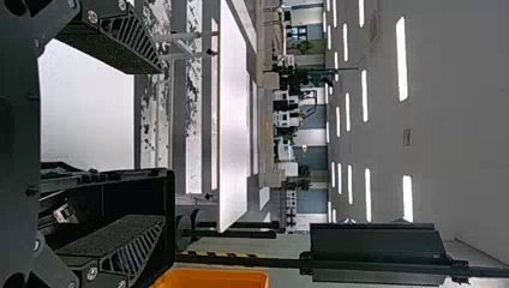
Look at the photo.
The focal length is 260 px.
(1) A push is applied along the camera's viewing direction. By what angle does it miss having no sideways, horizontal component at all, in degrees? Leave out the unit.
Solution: 78
